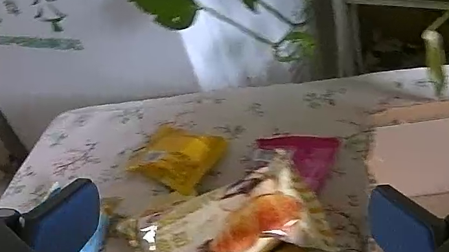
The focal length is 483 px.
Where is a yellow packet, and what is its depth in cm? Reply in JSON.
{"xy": [178, 155], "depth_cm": 39.0}
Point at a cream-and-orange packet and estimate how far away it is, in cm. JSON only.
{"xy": [240, 229], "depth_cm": 27.2}
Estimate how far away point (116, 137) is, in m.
0.474
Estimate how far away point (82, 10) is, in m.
0.494
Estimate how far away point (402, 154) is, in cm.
27.8
